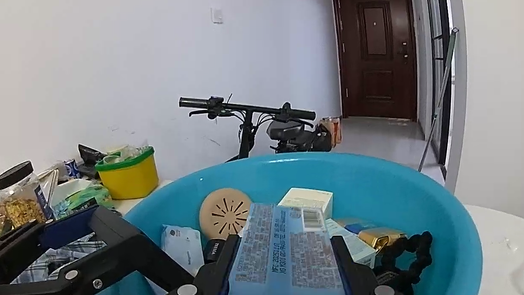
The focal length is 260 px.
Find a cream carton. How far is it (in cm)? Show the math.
Position in the image: (311, 199)
Opposite edges: (286, 193), (332, 206)
Apparent size = √((332 - 286)² + (206 - 193)²) = 48 px
True size ≈ 6.2 cm
Distance from the camera = focal length · true size / apparent size = 260 · 6.2 / 48 = 33.6 cm
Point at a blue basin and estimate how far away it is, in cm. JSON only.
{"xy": [468, 252], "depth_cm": 14.6}
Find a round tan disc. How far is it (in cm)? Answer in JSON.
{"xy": [226, 216], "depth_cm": 33.7}
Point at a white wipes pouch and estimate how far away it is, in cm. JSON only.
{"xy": [181, 250], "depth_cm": 25.9}
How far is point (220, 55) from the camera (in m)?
1.260
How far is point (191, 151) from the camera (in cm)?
116.9
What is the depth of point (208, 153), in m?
1.277
